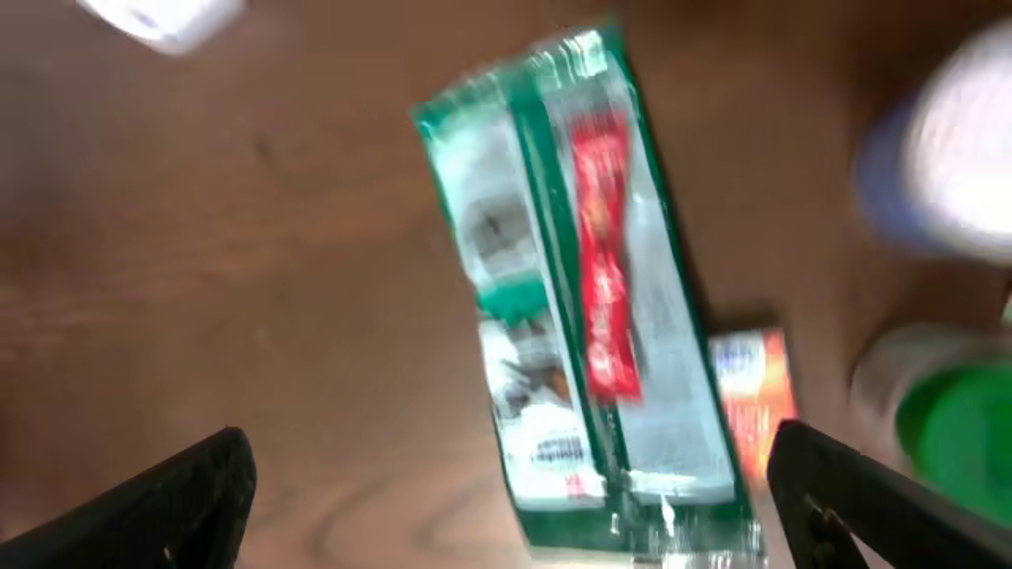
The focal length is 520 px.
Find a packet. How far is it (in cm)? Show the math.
Pixel: (571, 285)
Edge pixels: (482, 351), (690, 294)
Apparent size = sqrt((690 - 482)^2 + (351 - 294)^2) = 216 px
True size: about 11.9 cm
Depth = focal length * true size / apparent size = 520 * 11.9 / 216 = 28.6 cm
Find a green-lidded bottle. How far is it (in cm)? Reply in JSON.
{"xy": [957, 427], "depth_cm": 19.2}
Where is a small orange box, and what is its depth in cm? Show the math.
Pixel: (751, 394)
Edge pixels: (725, 414), (794, 401)
Apparent size = sqrt((794 - 725)^2 + (414 - 401)^2) = 70 px
True size: about 3.5 cm
Depth = focal length * true size / apparent size = 520 * 3.5 / 70 = 26.0 cm
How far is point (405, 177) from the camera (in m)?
0.350
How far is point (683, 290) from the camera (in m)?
0.272
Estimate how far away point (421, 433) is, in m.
0.361
